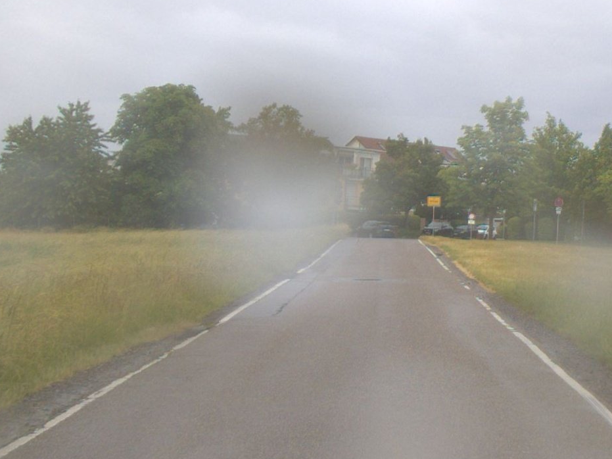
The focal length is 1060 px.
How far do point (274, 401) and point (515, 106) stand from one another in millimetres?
66725

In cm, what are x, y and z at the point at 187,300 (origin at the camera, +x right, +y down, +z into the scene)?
(-193, 112, 1769)

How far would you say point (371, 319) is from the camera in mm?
16708

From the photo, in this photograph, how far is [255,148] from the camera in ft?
263

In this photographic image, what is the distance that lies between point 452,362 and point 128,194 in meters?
65.9

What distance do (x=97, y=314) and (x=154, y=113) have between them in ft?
208

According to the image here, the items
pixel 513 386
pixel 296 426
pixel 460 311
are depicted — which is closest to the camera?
pixel 296 426

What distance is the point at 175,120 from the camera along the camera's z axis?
75.6 metres

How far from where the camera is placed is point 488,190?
75.2m

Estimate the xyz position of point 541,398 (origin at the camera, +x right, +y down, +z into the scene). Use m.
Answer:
(2.10, 1.44, 9.31)

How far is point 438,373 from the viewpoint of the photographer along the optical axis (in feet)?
35.4

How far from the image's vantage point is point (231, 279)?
2092 cm

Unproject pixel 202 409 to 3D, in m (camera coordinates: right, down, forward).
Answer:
(-0.84, 1.39, 8.78)

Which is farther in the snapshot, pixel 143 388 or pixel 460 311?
pixel 460 311

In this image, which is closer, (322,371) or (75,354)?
(322,371)

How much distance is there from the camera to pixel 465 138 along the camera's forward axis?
76.2 meters

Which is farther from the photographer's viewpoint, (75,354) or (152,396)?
(75,354)

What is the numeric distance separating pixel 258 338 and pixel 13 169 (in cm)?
6980

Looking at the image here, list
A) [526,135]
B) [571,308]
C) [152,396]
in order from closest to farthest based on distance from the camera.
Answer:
[152,396], [571,308], [526,135]

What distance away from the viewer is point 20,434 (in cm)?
813

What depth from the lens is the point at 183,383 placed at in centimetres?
1019

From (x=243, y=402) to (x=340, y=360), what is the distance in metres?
2.88

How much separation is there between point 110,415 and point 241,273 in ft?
48.0
